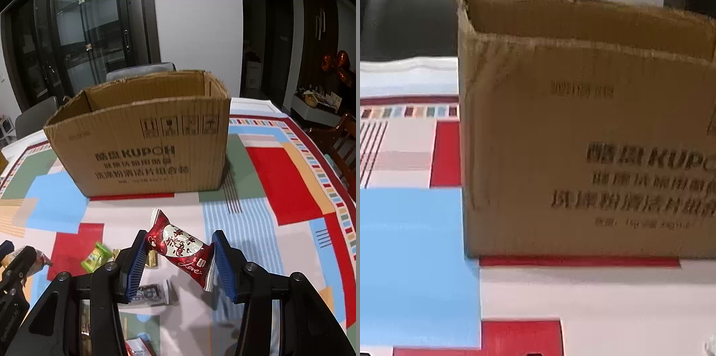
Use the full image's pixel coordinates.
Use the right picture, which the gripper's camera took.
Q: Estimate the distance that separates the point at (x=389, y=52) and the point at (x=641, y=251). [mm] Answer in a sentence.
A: The point at (x=641, y=251) lies at a distance from the point at (x=389, y=52) of about 705mm.
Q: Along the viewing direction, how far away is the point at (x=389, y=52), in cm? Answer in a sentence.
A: Measured from the camera, the point at (x=389, y=52) is 79.7cm away.
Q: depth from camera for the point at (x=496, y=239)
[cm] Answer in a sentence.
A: The point at (x=496, y=239) sits 26.1cm from the camera.
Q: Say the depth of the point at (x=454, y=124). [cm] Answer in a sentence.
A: Measured from the camera, the point at (x=454, y=124) is 43.1cm away.
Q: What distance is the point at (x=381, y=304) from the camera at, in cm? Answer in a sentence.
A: In this image, the depth of the point at (x=381, y=304) is roughly 22.8cm.
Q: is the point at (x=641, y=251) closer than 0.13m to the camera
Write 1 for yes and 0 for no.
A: 0
